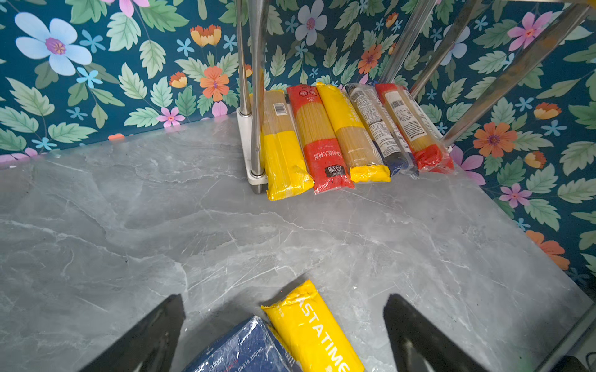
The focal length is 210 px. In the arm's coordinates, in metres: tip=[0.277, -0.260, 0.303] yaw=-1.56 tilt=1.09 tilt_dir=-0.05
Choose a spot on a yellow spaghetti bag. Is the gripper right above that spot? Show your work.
Yellow spaghetti bag: pixel (307, 327)
Going straight down, the gripper lands at: (266, 330)
Offset right in the image ≈ 0.063 m
Offset up in the image ≈ 0.005 m
Image right, in the arm's axes = (cos(yaw), sin(yaw)) = (cos(-1.56), sin(-1.56)) = (0.011, -1.000)
Image up, in the arm's axes = (-sin(yaw), cos(yaw)) = (1.000, 0.011)
Move = offset right · image right + offset up · image up = 0.063 · (0.011, -1.000) + 0.005 · (1.000, 0.011) = (0.006, -0.063) m
New position = tip + move = (0.277, -0.260) + (0.006, -0.063) = (0.283, -0.323) m
Length of the move = √(0.006² + (-0.063)²) = 0.063 m
Lined up (within 0.02 m)? 0.063 ≥ 0.02, so no
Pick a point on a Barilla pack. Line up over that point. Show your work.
Barilla pack: pixel (249, 350)
Going straight down, the gripper lands at: (266, 330)
Offset right in the image ≈ -0.020 m
Offset up in the image ≈ -0.021 m
Image right, in the arm's axes = (cos(yaw), sin(yaw)) = (cos(-1.56), sin(-1.56)) = (0.011, -1.000)
Image up, in the arm's axes = (-sin(yaw), cos(yaw)) = (1.000, 0.011)
Move = offset right · image right + offset up · image up = -0.020 · (0.011, -1.000) + (-0.021) · (1.000, 0.011) = (-0.021, 0.020) m
New position = tip + move = (0.277, -0.260) + (-0.021, 0.020) = (0.256, -0.240) m
Length of the move = √((-0.021)² + 0.020²) = 0.029 m
Lined up to begin with (within 0.02 m)? 0.029 ≥ 0.02, so no
